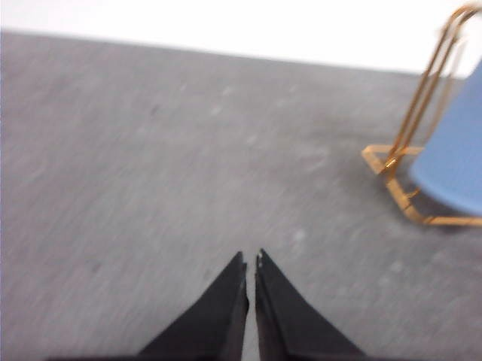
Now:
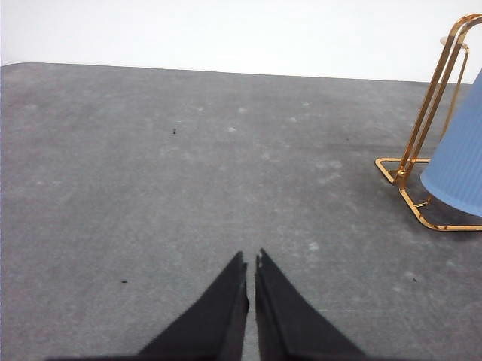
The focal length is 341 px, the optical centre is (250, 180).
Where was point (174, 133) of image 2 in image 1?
[154, 112]
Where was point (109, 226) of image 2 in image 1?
[81, 209]
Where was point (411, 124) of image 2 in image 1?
[400, 113]
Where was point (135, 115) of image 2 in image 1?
[113, 91]
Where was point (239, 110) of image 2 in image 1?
[223, 92]
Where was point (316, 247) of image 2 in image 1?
[302, 236]
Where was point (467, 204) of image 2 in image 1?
[457, 196]
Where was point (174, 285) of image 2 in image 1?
[151, 273]
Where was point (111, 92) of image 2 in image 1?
[87, 65]
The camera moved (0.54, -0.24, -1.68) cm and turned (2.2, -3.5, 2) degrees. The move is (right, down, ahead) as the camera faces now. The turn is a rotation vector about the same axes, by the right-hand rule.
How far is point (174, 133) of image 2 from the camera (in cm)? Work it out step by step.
Same point in image 1: (154, 112)
Lens distortion: small
With the camera's turn undone = (154, 112) rotated by (-2.2, 3.5, -2) degrees = (175, 129)
Disparity in y = 129 - 133 = -4 px, too small to triangulate
Depth by eye ≈ 45.3 cm
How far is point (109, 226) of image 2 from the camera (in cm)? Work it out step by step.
Same point in image 1: (81, 209)
Lens distortion: small
With the camera's turn undone = (81, 209) rotated by (-2.2, 3.5, -2) degrees = (107, 227)
Disparity in x = 107 - 109 = -2 px, too small to triangulate
Depth by eye ≈ 29.2 cm
